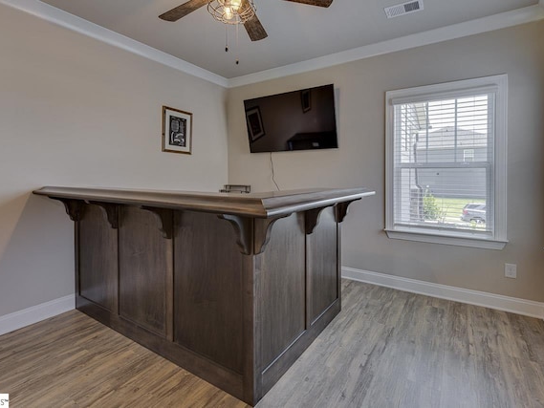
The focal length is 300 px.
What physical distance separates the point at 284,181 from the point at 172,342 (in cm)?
242

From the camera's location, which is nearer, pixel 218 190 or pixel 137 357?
pixel 137 357

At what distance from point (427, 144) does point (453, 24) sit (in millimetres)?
1066

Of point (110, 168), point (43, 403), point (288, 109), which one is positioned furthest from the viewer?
point (288, 109)

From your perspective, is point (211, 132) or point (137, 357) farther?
point (211, 132)

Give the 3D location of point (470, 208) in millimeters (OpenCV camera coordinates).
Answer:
(1811, 44, 2726)

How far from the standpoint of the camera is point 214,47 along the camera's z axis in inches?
124

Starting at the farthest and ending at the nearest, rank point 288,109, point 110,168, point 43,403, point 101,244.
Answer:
point 288,109, point 110,168, point 101,244, point 43,403

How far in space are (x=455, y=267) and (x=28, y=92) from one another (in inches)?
155

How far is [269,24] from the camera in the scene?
2686 millimetres

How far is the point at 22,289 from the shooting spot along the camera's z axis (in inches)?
92.0

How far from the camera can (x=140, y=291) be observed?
80.0 inches

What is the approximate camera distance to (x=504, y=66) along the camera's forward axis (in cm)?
254

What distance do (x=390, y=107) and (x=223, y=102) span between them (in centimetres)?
224

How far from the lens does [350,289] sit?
3066mm

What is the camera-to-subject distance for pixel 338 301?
2509 mm

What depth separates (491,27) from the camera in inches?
101

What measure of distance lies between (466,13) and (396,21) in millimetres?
548

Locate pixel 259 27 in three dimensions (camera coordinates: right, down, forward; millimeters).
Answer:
(-86, -1216, 2051)

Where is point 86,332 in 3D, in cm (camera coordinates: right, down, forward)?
(-138, 96, 221)

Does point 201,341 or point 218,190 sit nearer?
point 201,341

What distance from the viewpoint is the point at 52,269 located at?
250cm

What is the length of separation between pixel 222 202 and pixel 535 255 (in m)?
2.74
